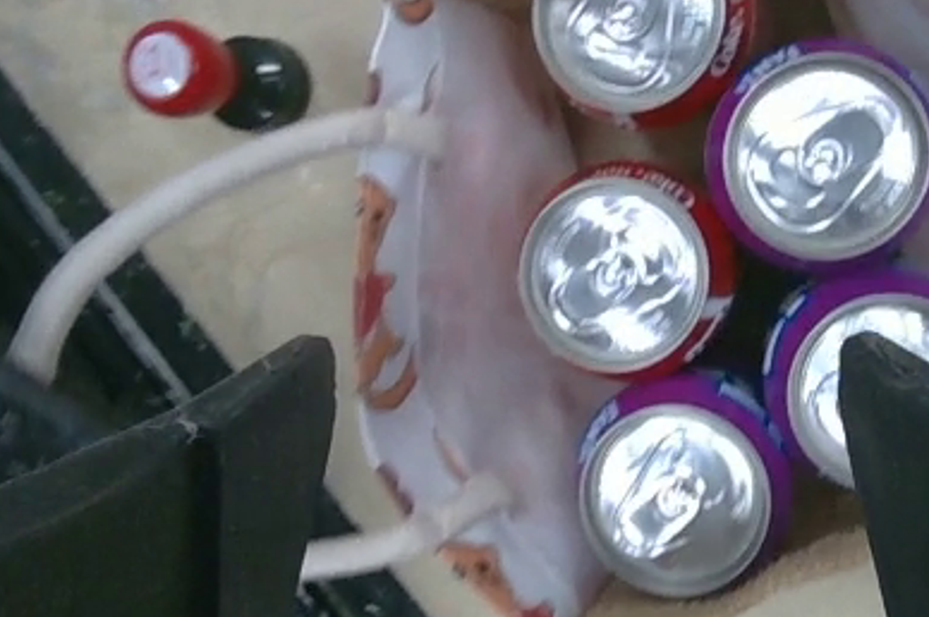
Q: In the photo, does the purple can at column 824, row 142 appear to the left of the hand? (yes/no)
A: no
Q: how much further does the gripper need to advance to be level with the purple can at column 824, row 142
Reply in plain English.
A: The purple can at column 824, row 142: 9.6 centimetres.
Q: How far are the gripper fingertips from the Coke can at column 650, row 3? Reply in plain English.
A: 13.4 centimetres from the fingertips.
